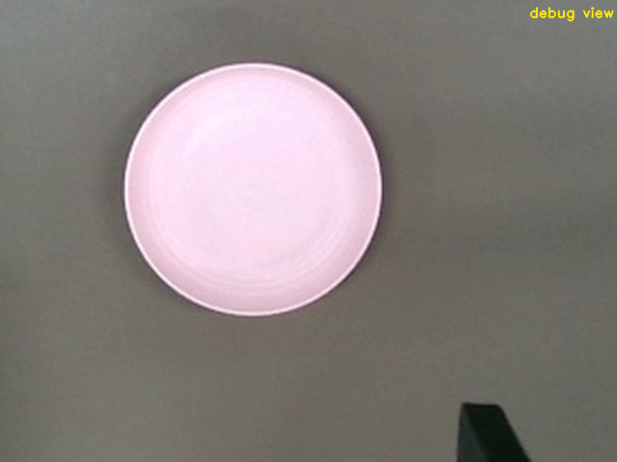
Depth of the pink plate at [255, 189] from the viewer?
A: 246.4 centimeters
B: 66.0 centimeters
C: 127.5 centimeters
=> B: 66.0 centimeters
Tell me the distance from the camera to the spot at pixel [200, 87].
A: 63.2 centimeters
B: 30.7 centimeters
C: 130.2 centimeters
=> A: 63.2 centimeters
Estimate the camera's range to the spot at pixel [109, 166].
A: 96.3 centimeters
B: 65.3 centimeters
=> B: 65.3 centimeters
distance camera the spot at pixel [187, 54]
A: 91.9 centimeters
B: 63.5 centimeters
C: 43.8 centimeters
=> B: 63.5 centimeters
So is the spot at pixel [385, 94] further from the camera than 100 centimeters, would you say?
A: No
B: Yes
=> A: No
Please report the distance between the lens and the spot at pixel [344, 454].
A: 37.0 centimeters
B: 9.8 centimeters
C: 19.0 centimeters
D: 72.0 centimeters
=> D: 72.0 centimeters
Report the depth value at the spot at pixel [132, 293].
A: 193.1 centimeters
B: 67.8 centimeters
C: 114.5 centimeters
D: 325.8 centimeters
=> B: 67.8 centimeters
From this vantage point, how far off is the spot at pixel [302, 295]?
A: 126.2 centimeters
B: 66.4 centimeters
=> B: 66.4 centimeters
